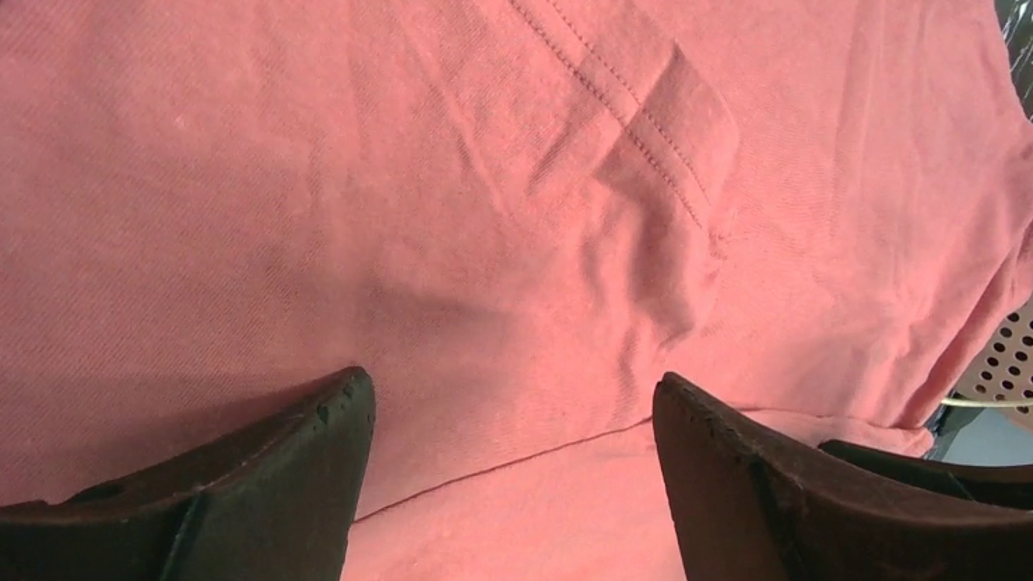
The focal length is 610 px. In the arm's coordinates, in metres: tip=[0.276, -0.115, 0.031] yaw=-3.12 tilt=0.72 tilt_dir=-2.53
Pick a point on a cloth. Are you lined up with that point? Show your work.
Cloth: pixel (522, 184)
Where the gripper would land if lowered straight down: (468, 349)
Offset right in the picture ≈ 0.020 m
Offset up in the picture ≈ 0.042 m
Picture right, in the arm's axes = (cos(yaw), sin(yaw)) = (cos(-3.12), sin(-3.12)) = (-1.000, -0.022)
Picture up, in the arm's axes = (-sin(yaw), cos(yaw)) = (0.022, -1.000)
Move = offset right · picture right + offset up · picture up = 0.020 · (-1.000, -0.022) + 0.042 · (0.022, -1.000) = (-0.019, -0.042) m
Target = tip + move = (0.276, -0.115) + (-0.019, -0.042) = (0.257, -0.157) m
Length of the move = √((-0.019)² + (-0.042)²) = 0.046 m
Lined up (within 0.02 m)? 0.046 ≥ 0.02, so no
